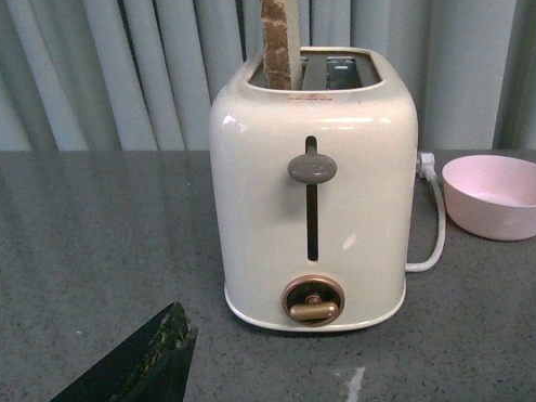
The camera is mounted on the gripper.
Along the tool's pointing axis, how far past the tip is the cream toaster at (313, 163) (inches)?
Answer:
It's 4.5 inches.
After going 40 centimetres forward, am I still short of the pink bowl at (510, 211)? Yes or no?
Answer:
No
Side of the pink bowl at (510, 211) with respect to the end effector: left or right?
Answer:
Pretty sure it's right.
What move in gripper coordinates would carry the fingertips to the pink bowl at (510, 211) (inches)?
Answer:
Move 6.3 inches to the right, 4.6 inches down and 10.0 inches forward.
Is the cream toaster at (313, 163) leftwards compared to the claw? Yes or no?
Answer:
Yes
